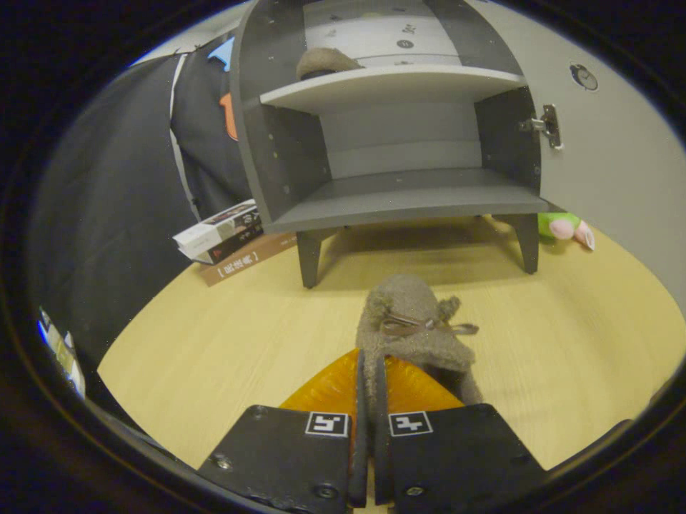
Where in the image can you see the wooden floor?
(567,343)

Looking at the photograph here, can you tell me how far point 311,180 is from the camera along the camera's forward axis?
40.8cm

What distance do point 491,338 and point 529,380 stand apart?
74 mm

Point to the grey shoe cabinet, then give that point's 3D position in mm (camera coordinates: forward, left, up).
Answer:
[402, 203], at (254, -68, 71)

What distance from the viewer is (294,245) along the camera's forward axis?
534mm

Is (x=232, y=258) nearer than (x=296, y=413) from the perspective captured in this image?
No

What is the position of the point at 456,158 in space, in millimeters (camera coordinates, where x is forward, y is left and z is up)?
(418, -244, 254)

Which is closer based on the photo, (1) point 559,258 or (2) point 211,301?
(1) point 559,258

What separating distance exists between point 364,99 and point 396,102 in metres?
0.084

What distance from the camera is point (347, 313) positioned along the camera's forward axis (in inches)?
11.78

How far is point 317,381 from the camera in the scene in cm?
10.3

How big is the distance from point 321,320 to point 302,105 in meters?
0.385

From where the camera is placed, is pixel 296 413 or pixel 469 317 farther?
pixel 469 317

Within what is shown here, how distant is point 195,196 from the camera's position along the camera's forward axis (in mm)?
841

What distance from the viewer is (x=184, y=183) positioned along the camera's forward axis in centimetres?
77.6

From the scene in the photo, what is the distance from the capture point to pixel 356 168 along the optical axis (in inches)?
19.44

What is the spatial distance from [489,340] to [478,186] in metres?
0.230

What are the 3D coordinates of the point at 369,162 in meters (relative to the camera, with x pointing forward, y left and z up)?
(0.478, -0.056, 0.246)

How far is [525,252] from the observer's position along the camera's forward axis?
24.4cm

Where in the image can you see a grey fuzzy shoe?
(413, 325)
